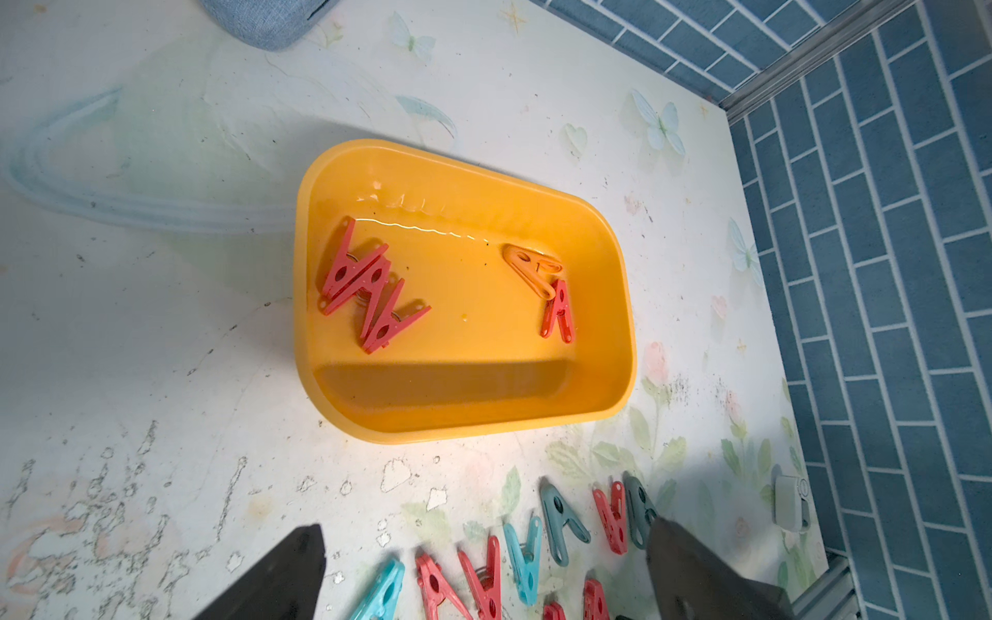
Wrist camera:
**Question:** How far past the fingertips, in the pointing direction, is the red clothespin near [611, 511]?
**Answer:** 14.8 cm.

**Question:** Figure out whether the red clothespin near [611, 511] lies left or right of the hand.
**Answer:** Right.

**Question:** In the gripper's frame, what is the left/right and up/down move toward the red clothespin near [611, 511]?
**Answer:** 11.3 cm right, then 19.0 cm down.

